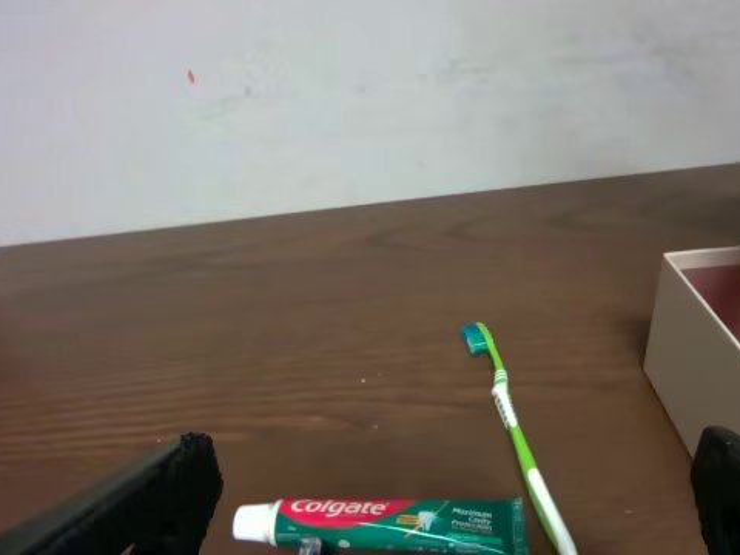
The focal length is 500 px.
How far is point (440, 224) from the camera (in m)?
0.560
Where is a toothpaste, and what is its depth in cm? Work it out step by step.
Pixel: (396, 524)
Edges: (233, 526), (523, 526)
Size in pixels = 523 - 233 = 290 px
Real size ~ 14.8 cm
Depth = focal length * real size / size in pixels = 500 * 14.8 / 290 = 25.5 cm
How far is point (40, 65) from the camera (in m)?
0.510
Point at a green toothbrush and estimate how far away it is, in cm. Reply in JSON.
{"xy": [478, 338], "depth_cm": 37.5}
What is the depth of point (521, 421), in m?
0.317
